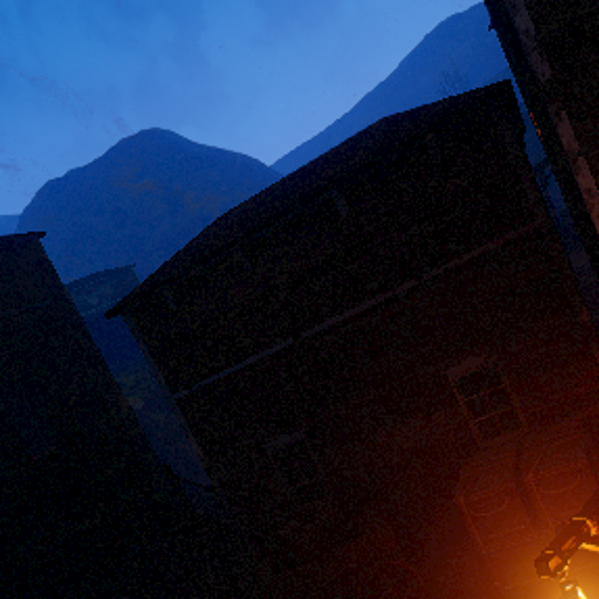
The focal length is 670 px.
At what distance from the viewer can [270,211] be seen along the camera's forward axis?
12.7m

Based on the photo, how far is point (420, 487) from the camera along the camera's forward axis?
12.4m

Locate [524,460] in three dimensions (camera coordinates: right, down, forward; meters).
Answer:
(3.61, 2.59, 10.34)

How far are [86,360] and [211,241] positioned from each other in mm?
9355

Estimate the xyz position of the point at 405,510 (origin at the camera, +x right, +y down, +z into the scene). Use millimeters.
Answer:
(2114, 4173, 12583)

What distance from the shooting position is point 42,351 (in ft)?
64.0

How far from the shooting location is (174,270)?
44.0 feet

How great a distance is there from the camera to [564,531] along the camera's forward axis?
4994 millimetres

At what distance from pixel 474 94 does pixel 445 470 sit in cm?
641

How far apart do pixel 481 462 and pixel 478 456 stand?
1.62ft

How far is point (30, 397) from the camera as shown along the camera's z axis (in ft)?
74.7

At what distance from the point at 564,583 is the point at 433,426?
24.2ft

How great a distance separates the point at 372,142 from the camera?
1251cm

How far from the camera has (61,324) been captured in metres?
20.7

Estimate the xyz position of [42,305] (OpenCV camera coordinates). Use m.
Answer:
(-7.69, 0.34, 20.44)

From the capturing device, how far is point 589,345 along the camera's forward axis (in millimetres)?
11122
